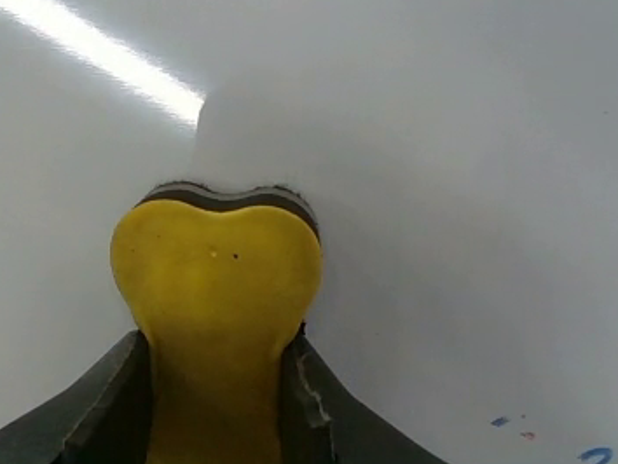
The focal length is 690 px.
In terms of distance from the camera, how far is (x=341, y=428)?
0.306ft

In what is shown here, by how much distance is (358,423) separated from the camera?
0.315 ft

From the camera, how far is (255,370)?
0.132 metres

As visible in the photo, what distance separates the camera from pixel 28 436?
85 mm

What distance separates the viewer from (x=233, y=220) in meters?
0.124

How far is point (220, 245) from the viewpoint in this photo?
0.124 meters

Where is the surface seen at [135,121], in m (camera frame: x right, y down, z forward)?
(-0.049, -0.031, 0.192)

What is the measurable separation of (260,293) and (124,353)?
0.029 meters

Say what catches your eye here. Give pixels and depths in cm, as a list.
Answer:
- yellow eraser (215, 351): 13.0 cm

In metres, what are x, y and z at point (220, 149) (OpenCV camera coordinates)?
(-0.026, -0.024, 0.198)

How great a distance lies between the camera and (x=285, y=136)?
199 millimetres

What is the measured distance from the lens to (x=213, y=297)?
0.414 feet
